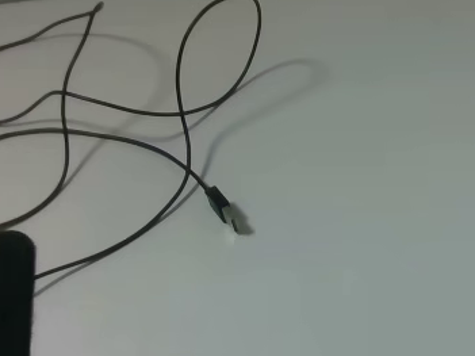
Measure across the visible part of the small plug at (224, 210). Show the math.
True size ≈ 3.1 cm
Endpoints: (210, 188), (239, 232)
Size in pixels = √((239 − 210)² + (232 − 188)²) = 53 px
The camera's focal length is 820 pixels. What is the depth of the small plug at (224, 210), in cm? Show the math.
Distance from the camera = focal length × true size / size in pixels = 820 × 3.1 / 53 = 48.0 cm
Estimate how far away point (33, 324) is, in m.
0.458
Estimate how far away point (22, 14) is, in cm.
64.0
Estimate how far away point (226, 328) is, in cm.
44.5
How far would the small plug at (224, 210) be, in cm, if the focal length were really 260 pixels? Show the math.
Distance from the camera = focal length × true size / size in pixels = 260 × 3.1 / 53 = 15.2 cm
